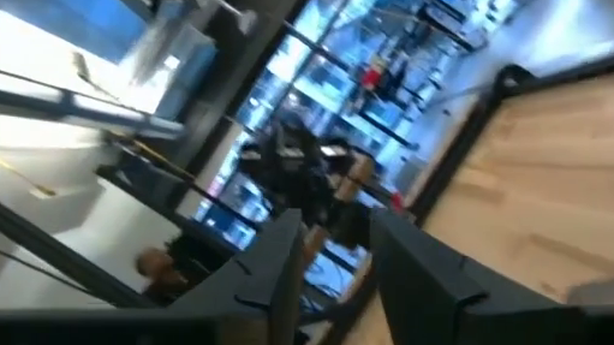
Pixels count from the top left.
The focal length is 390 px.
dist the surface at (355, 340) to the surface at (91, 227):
388.0 cm.
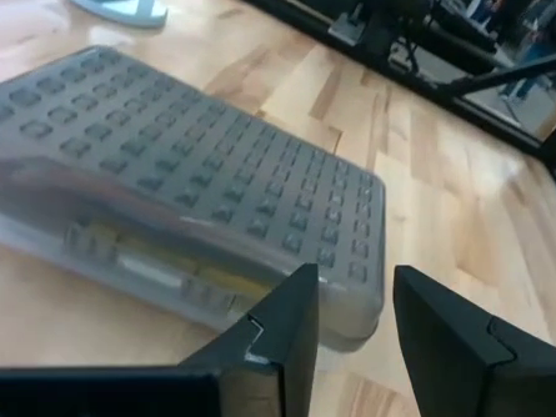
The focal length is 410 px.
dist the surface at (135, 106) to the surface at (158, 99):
1.8 cm.
